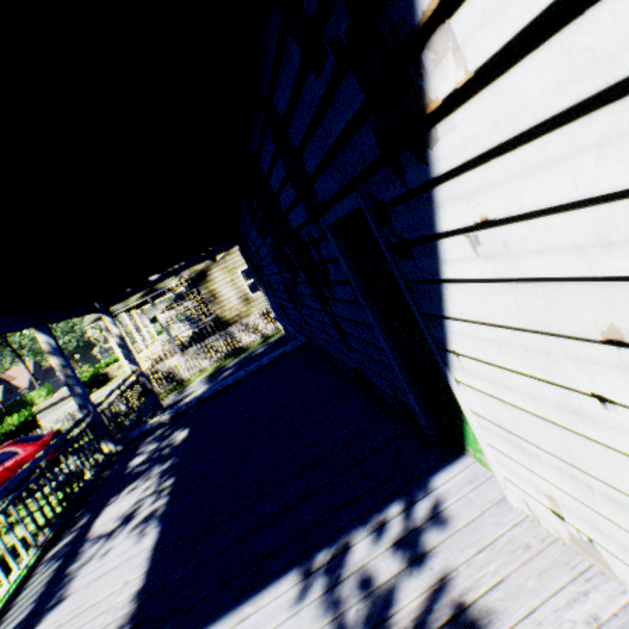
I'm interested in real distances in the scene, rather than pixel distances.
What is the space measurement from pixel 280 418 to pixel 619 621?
16.9 ft

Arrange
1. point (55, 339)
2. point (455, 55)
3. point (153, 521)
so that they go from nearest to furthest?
point (455, 55), point (153, 521), point (55, 339)

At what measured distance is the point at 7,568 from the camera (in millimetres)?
10060

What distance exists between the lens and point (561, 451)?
6.74 ft

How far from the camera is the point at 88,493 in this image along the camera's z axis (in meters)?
8.29

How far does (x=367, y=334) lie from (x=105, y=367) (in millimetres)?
49922

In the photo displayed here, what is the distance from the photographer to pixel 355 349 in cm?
560

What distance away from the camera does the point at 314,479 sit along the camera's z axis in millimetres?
4665

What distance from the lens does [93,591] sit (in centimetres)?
489

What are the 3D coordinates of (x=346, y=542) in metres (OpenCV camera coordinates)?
(0.25, 1.68, 3.53)

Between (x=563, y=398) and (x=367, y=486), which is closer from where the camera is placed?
(x=563, y=398)

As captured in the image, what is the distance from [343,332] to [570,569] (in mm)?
3616

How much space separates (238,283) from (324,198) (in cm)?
2071

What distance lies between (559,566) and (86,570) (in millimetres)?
5086

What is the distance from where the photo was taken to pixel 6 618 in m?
5.35

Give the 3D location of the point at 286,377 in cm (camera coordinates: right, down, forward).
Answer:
(-53, 118, 894)

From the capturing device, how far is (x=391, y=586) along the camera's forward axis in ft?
9.65

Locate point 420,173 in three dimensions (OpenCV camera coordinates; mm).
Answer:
(467, -624, 1887)

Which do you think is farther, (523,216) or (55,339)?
(55,339)

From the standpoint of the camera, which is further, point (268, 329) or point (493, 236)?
point (268, 329)

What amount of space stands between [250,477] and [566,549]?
12.2 feet

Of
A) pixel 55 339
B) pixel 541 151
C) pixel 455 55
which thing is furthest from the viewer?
pixel 55 339

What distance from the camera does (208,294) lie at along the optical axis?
23.5 metres
